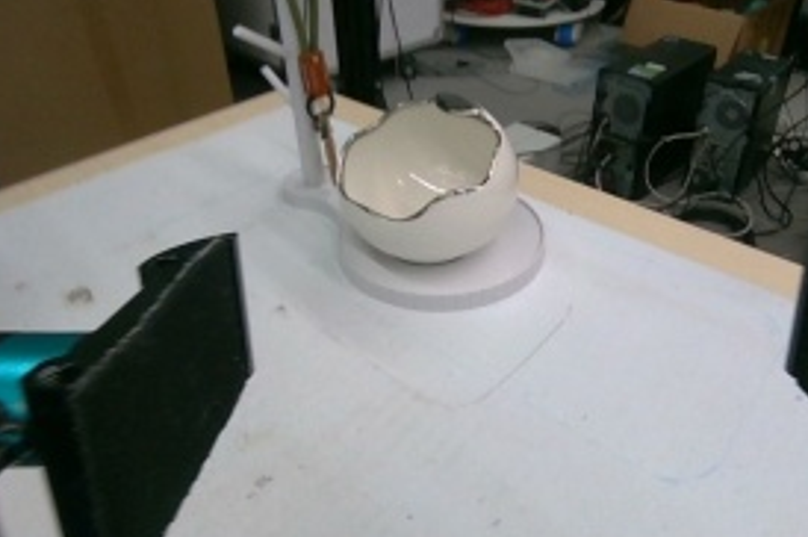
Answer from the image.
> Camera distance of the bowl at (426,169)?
I'd say 0.52 m.
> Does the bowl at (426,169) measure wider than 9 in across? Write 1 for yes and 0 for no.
0
